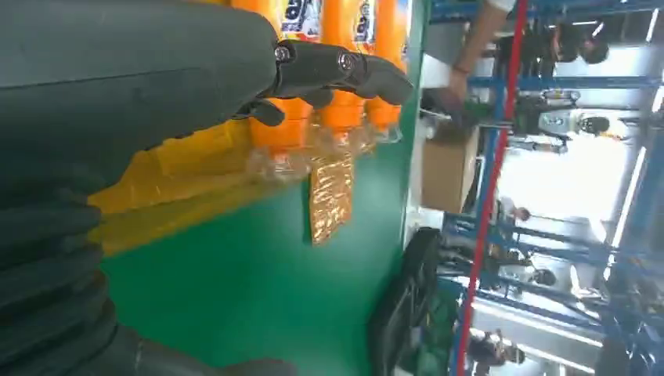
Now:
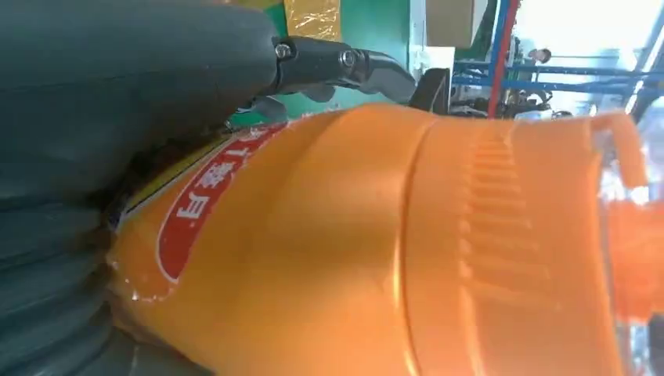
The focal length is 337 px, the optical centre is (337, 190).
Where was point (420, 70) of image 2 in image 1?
[413, 227]
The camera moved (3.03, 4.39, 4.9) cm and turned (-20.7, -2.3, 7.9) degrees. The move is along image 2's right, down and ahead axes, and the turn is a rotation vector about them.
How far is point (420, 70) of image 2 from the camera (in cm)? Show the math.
Match in image 1: (413, 227)
Lens distortion: small
Without the rotation = (413, 227) rotated by (20.7, 2.3, -7.9) degrees = (426, 91)
Shift in y = 91 - 70 = 21 px
Pixels from centre = 91 - 190 = -99 px
Depth = (focal length * move down - pixels from centre * move ahead) / shift = (337 * 4.39 - (-99) * 4.9) / 21 = (1479.43 - (-485.1)) / 21 = 1964.53 / 21 = 93.5 cm
